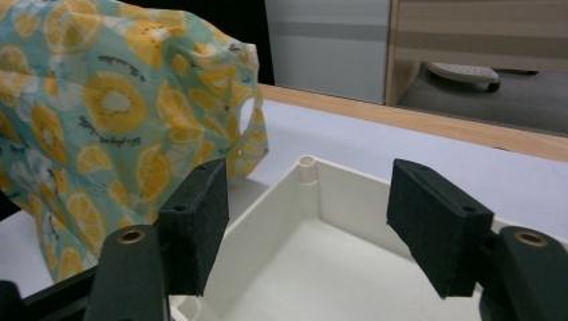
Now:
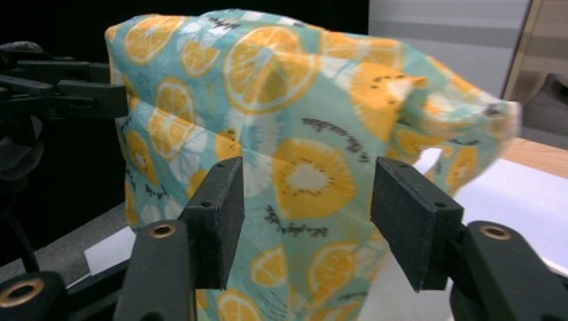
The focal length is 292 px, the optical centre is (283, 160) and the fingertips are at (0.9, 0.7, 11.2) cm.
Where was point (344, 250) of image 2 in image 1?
[153, 151]
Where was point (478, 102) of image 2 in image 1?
[226, 43]
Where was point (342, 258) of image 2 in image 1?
[153, 157]
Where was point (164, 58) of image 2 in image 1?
[2, 29]
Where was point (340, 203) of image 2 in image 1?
[142, 116]
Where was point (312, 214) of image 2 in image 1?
[127, 128]
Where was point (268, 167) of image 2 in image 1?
[79, 91]
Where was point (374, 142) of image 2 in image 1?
[145, 67]
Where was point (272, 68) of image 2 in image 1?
[69, 24]
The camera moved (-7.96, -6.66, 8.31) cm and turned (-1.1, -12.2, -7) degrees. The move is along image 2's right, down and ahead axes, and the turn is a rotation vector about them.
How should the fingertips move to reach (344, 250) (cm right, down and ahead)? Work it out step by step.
Match in image 1: (153, 151)
Lens distortion: small
Corrected for the turn = (153, 151) rotated by (1.1, 12.2, 7) degrees = (224, 135)
Parallax in x = 224 − 344 = -120 px
Pixels from centre = 224 − 283 = -59 px
Depth = (focal length × move right − pixels from centre × move ahead) / parallax = (292 × (-7.96) − (-59) × 8.31) / (-120) = (-2324.32 − (-490.29)) / (-120) = -1834.03 / (-120) = 15.3 cm
Right of the camera = (x − centre x) × depth / focal length = (344 − 283) × 15.3 / 292 = 3.2 cm
Down from the camera = (y − centre y) × depth / focal length = (250 − 160) × 15.3 / 292 = 4.7 cm
From the fingertips = (right, down, depth) − fingertips = (3.2, 4.7, 15.3) − (0.9, 0.7, 11.2) = (2.3, 4.0, 4.1) cm
Between the fingers? no
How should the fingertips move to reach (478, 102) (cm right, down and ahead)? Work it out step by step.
Match in image 1: (226, 43)
Lens distortion: small
Corrected for the turn = (226, 43) rotated by (1.1, 12.2, 7) degrees = (303, 36)
Parallax in x = 303 − 478 = -175 px
Pixels from centre = 303 − 283 = 20 px
Depth = (focal length × move right − pixels from centre × move ahead) / parallax = (292 × (-7.96) − 20 × 8.31) / (-175) = (-2324.32 − 166.2) / (-175) = -2490.52 / (-175) = 14.2 cm
Right of the camera = (x − centre x) × depth / focal length = (478 − 283) × 14.2 / 292 = 9.5 cm
Down from the camera = (y − centre y) × depth / focal length = (102 − 160) × 14.2 / 292 = -2.8 cm
From the fingertips = (right, down, depth) − fingertips = (9.5, -2.8, 14.2) − (0.9, 0.7, 11.2) = (8.6, -3.5, 3.0) cm
Between the fingers? no
